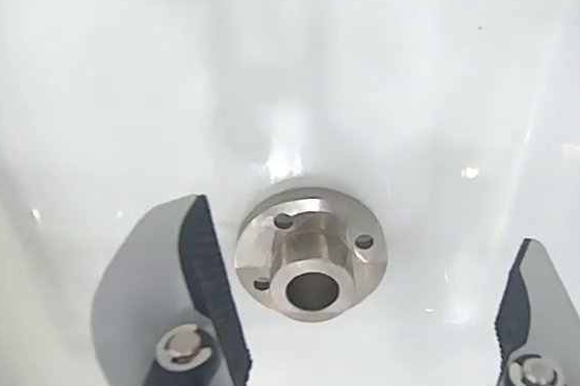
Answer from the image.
How much is the width of the flanged metal hub?
Answer: Somewhere near 53 mm.
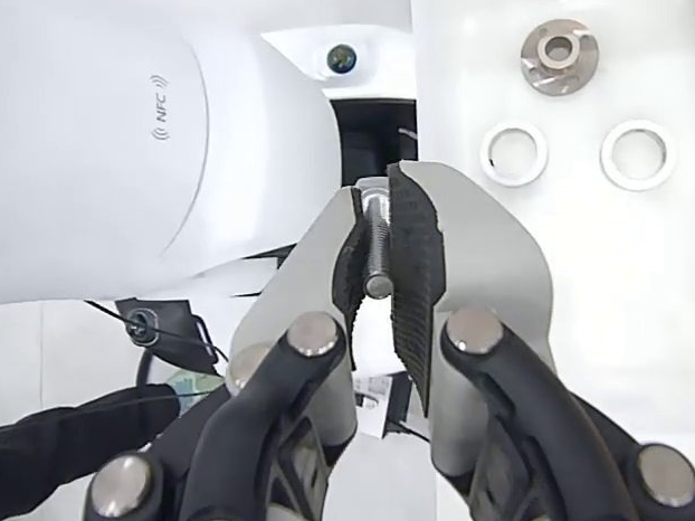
How much is the width of the metal flanged hub?
Answer: Somewhere near 56 mm.
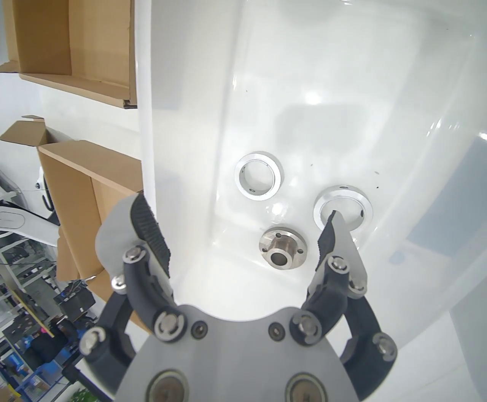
How much is the width of the flanged hub?
Answer: Somewhere near 55 mm.
